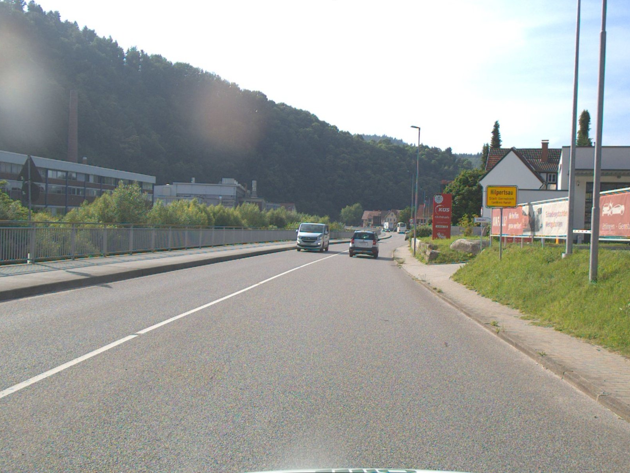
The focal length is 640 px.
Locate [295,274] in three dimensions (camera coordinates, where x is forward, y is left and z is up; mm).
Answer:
(20623, 614, -1166)

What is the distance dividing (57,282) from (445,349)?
9.87m

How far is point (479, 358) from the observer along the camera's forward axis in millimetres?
7604

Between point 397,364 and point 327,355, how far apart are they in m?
0.88

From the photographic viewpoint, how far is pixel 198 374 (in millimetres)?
6416

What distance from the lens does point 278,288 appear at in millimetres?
15800

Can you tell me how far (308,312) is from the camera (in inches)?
445

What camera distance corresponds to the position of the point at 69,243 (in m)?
21.3

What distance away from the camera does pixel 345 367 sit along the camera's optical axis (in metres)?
6.91

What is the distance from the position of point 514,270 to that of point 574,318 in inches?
239

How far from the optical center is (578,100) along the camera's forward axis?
14.5 m

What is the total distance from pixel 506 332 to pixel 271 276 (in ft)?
35.2

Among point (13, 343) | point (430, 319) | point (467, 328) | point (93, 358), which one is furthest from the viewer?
point (430, 319)

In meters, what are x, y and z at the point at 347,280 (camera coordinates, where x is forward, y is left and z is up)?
(19.22, -1.00, -1.26)

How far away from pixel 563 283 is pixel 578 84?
4970mm

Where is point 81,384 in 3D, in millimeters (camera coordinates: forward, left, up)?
(5804, 2107, -1268)

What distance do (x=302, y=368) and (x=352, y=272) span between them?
1608 centimetres

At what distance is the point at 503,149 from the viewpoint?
7580 centimetres

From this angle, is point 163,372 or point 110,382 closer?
point 110,382

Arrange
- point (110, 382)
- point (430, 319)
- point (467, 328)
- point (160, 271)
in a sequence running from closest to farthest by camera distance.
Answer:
1. point (110, 382)
2. point (467, 328)
3. point (430, 319)
4. point (160, 271)

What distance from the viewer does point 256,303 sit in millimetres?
12509

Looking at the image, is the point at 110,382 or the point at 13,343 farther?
the point at 13,343
